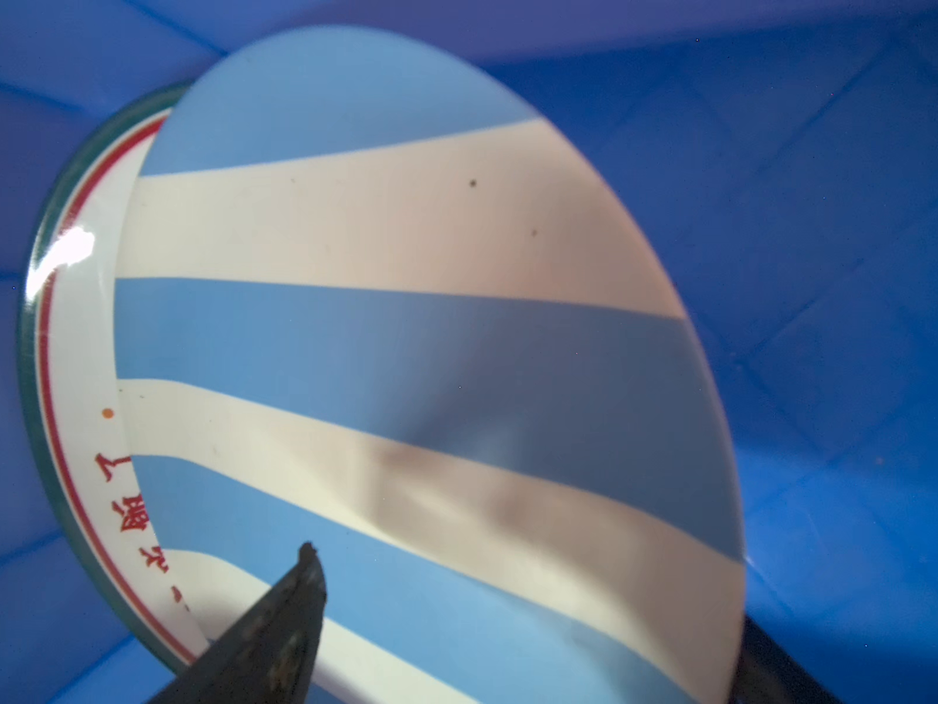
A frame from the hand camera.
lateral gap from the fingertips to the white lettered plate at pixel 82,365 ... Left by 15.1 centimeters.
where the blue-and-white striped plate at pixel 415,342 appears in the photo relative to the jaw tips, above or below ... Above.
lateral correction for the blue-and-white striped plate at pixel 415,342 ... Left.
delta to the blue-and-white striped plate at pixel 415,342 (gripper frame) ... Left by 1.6 centimeters, then up by 4.8 centimeters, then forward by 1.9 centimeters.
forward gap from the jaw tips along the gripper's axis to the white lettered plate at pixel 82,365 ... 6.8 centimeters.
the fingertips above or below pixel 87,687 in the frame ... Above.
